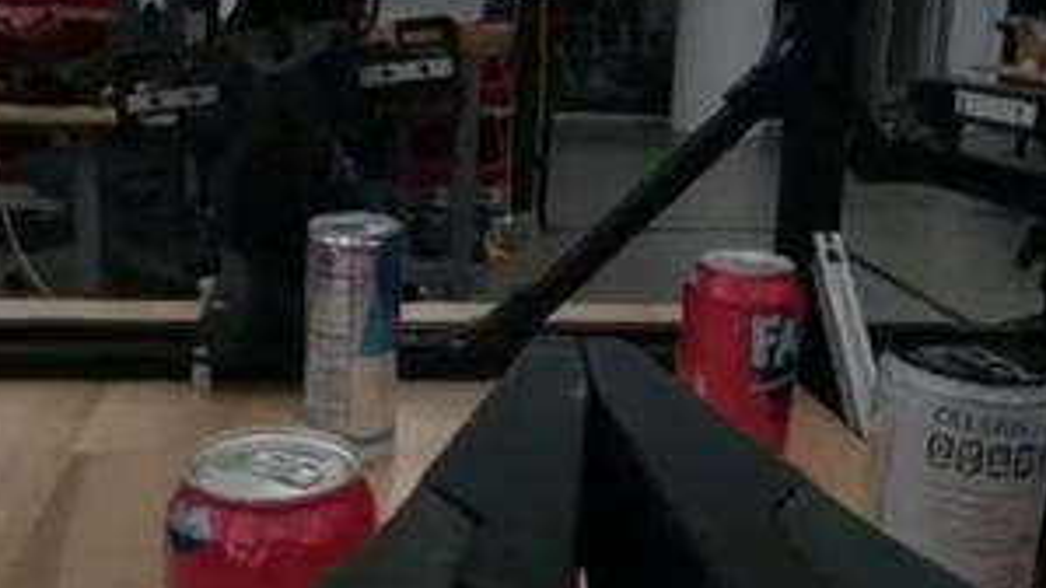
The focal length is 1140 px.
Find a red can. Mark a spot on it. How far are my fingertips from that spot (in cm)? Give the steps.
Where the fingertips would meet: pixel (588, 398), depth ≈ 11.0 cm
Red can: pixel (736, 327), depth ≈ 61.6 cm
Ahead = object depth - fingertip depth = 61.6 - 11.0 = 50.6 cm
Right of the fingertips ≈ 12.7 cm
Down from the fingertips ≈ 5.0 cm
Straight-line distance = √(ahead² + right² + down²) = √(50.6² + 12.7² + 5.0²) = 52.4 cm
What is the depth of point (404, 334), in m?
0.826
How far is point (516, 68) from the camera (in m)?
4.050
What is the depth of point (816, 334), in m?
0.802
